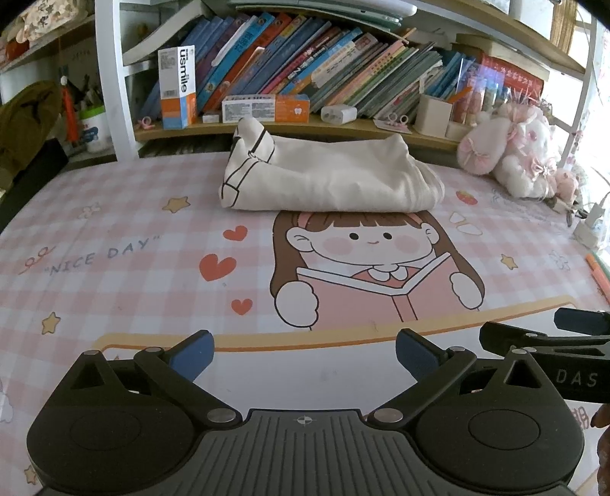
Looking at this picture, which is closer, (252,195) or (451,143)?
(252,195)

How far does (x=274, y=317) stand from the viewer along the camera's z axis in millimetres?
211

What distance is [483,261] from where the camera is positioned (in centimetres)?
27.3

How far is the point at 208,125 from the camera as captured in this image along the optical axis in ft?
1.366

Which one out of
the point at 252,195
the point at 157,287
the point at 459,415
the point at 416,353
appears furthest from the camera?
the point at 252,195

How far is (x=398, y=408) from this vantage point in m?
0.061

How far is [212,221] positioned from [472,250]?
0.955ft

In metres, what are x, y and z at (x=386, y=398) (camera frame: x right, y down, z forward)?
(0.053, 0.088, 0.165)

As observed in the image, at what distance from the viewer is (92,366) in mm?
70

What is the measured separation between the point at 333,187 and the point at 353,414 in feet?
0.820

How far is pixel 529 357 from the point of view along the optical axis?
0.229 feet

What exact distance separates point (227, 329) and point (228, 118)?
367 mm

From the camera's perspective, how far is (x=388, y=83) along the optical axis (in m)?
0.434

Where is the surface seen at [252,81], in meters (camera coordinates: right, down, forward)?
(-0.093, -0.320, 0.425)

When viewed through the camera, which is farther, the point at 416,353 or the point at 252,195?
the point at 252,195

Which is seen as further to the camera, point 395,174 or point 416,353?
point 395,174

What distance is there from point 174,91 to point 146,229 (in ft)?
0.820

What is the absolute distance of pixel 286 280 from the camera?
23.9cm

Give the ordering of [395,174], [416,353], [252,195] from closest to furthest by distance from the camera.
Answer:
1. [416,353]
2. [252,195]
3. [395,174]

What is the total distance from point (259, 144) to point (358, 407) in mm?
299

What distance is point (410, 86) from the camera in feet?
1.426

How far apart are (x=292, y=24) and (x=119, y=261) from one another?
0.449m

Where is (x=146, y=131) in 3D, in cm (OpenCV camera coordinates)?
(-28.3, -23.2, 40.9)
